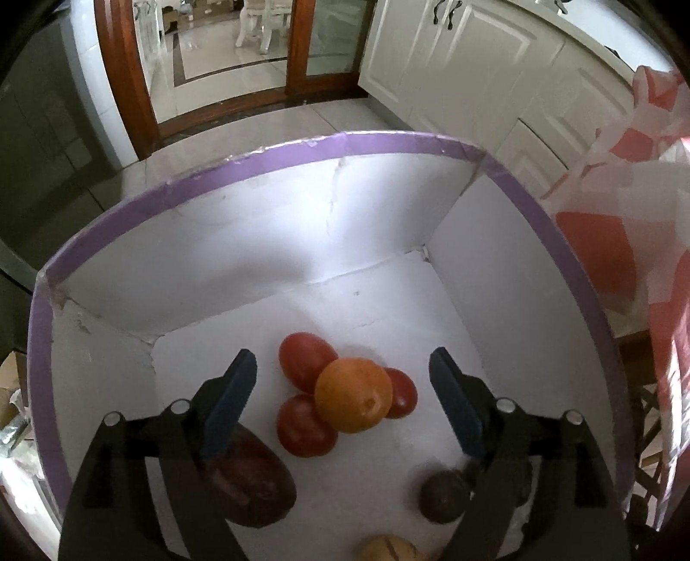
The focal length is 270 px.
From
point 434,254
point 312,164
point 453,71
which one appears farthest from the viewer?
point 453,71

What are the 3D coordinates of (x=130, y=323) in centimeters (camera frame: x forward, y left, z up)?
(12.7, 13.6, -2.5)

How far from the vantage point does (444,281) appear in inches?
8.44

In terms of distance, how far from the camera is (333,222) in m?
0.156

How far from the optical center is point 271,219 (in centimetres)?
13.0

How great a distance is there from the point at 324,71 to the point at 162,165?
90.9 centimetres

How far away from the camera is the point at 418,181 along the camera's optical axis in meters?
0.145

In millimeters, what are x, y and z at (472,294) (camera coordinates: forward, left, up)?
(187, -98, -9)

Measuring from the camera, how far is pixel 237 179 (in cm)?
10.0

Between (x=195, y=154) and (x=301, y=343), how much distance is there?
107.3 centimetres

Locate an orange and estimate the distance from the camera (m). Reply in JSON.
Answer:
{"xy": [354, 395], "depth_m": 0.120}

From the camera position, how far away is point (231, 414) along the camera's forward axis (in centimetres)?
8.1

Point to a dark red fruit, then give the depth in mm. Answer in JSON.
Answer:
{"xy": [255, 479], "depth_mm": 101}

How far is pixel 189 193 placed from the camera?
0.091 meters

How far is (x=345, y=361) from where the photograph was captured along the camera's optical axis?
132 millimetres

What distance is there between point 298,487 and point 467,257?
0.203m

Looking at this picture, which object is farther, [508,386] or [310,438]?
[508,386]

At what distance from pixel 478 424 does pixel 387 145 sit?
0.408 feet

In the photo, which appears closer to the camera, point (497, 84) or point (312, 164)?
point (312, 164)
